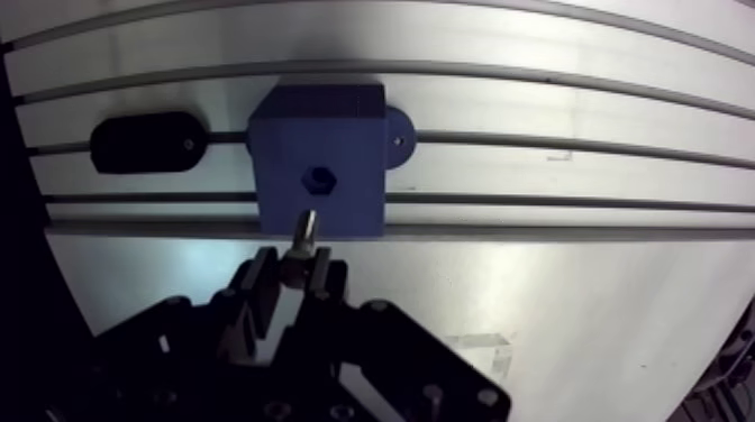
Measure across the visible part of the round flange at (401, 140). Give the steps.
Physical size ~ 3.8 cm
Opposite edges: (401, 110), (402, 164)
Size in the image = sqrt((402 - 401)**2 + (164 - 110)**2) = 54 px
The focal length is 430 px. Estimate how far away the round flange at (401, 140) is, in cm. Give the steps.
Depth = focal length * physical size / size in the image = 430 * 3.8 / 54 = 30.3 cm
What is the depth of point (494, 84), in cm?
27.6
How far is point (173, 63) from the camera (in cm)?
26.4
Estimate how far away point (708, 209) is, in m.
0.328
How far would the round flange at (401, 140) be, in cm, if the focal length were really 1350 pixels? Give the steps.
Depth = focal length * physical size / size in the image = 1350 * 3.8 / 54 = 95.0 cm
